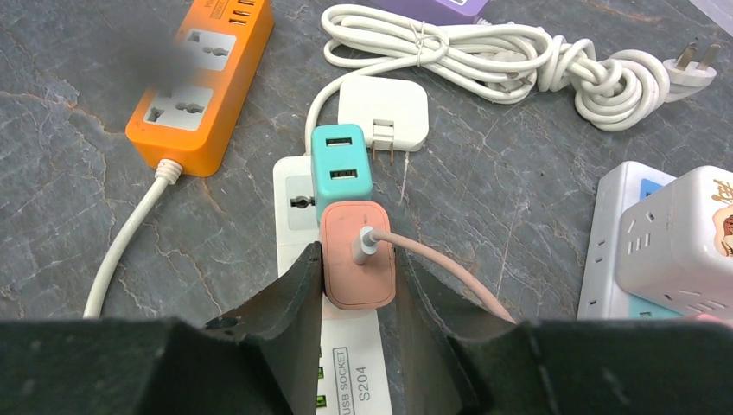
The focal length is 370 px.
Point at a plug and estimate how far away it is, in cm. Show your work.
Pixel: (693, 75)
Edges: (690, 43), (696, 92)
Apparent size = √((696 - 690)² + (92 - 43)²) = 49 px
True size ≈ 3.7 cm
Depth = focal length · true size / apparent size = 370 · 3.7 / 49 = 27.9 cm
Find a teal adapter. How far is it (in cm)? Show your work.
Pixel: (340, 157)
Edges: (312, 175), (370, 168)
Apparent size = √((370 - 312)² + (175 - 168)²) = 58 px
True size ≈ 2.7 cm
Depth = focal length · true size / apparent size = 370 · 2.7 / 58 = 17.2 cm
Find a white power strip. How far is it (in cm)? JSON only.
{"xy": [352, 371], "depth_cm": 17.8}
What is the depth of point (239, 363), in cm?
5.3
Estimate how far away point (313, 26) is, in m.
0.315
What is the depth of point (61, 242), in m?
0.217
